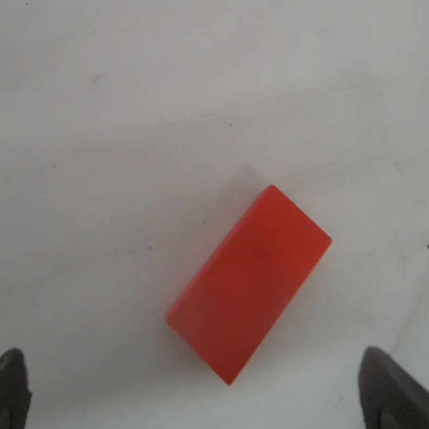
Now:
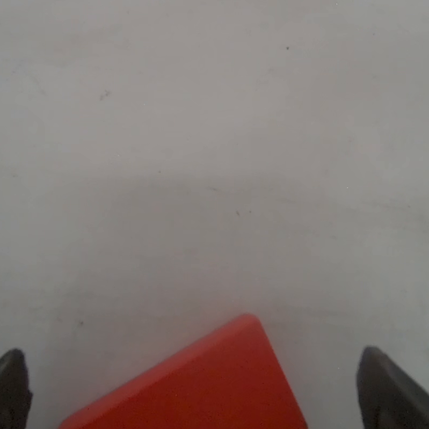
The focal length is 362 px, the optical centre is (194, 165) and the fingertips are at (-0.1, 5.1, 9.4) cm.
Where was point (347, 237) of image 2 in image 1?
[315, 108]
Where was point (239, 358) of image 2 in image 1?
[269, 218]
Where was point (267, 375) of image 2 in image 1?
[292, 220]
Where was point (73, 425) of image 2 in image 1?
[174, 304]
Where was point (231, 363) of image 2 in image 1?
[266, 221]
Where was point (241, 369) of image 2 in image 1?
[274, 221]
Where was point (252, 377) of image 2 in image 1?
[283, 223]
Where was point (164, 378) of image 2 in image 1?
[224, 250]
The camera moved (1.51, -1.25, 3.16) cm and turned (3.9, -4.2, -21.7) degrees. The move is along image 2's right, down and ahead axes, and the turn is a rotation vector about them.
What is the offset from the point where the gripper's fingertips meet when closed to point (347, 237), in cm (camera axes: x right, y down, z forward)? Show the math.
Match in image 1: (315, 108)
Lens distortion: small, but non-square pixels can throw off triangulation
Estimated depth ≈ 12.6 cm
Right of the camera ≈ 5.3 cm
Down from the camera ≈ 2.3 cm
From the fingertips = (right, down, depth) - fingertips = (5.3, 2.3, 12.6) - (-0.1, 5.1, 9.4) = (5.4, -2.8, 3.2) cm
Between the fingers? no
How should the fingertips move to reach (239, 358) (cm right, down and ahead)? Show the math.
Match in image 1: (269, 218)
Lens distortion: small, but non-square pixels can throw off triangulation
Estimated depth ≈ 9.9 cm
Right of the camera ≈ 1.2 cm
Down from the camera ≈ 5.0 cm
From the fingertips = (right, down, depth) - fingertips = (1.2, 5.0, 9.9) - (-0.1, 5.1, 9.4) = (1.3, -0.1, 0.5) cm
Between the fingers? yes
